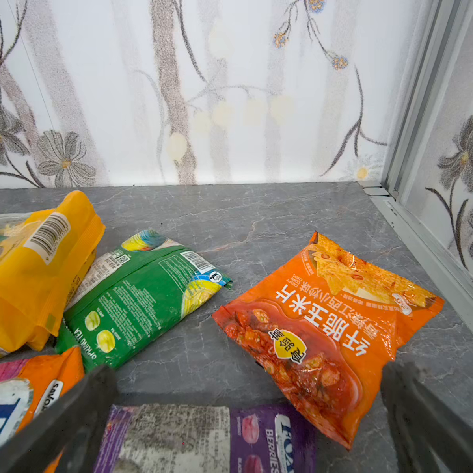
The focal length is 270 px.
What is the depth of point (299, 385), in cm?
18.9
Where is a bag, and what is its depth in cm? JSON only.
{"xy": [323, 322], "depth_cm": 21.7}
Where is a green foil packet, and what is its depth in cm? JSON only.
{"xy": [147, 283], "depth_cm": 24.1}
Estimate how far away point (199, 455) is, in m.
0.147
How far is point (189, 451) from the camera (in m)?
0.148
